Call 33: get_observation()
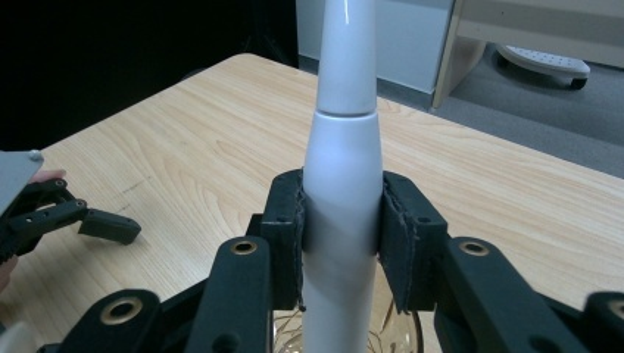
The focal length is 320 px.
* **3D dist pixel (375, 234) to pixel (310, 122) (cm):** 29
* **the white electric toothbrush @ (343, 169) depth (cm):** 8
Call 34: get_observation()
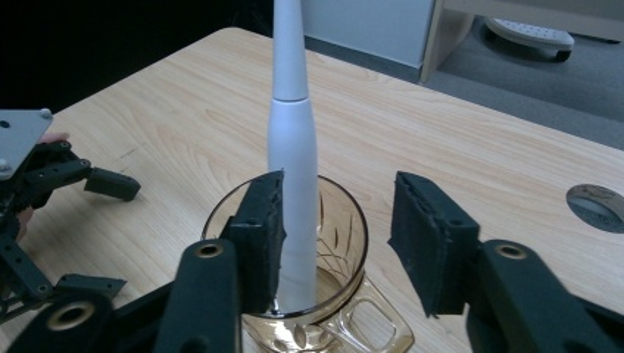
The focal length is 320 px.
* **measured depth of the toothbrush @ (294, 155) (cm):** 14
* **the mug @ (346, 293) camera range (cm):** 13
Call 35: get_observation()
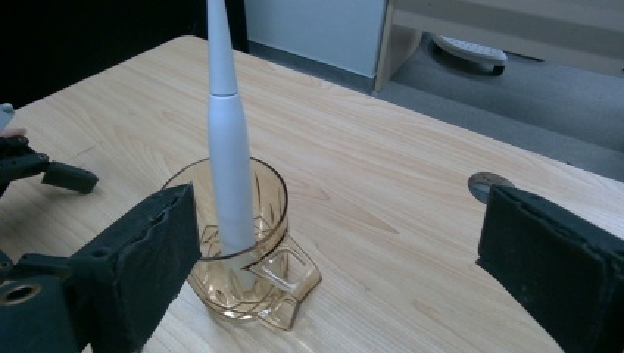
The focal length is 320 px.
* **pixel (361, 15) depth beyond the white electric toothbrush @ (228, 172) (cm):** 112
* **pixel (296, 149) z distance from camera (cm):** 37
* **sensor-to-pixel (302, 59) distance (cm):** 159
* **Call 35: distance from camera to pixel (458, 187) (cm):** 33
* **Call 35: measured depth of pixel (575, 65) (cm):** 107
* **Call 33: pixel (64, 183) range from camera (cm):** 24
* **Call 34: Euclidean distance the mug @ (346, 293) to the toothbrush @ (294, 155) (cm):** 6
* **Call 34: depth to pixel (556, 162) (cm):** 30
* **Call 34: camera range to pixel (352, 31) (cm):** 145
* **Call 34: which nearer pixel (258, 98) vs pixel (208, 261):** pixel (208, 261)
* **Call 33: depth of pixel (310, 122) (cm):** 38
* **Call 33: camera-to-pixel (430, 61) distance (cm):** 128
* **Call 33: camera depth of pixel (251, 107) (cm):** 40
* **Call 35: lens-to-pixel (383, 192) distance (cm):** 32
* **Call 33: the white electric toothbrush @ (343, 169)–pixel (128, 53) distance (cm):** 130
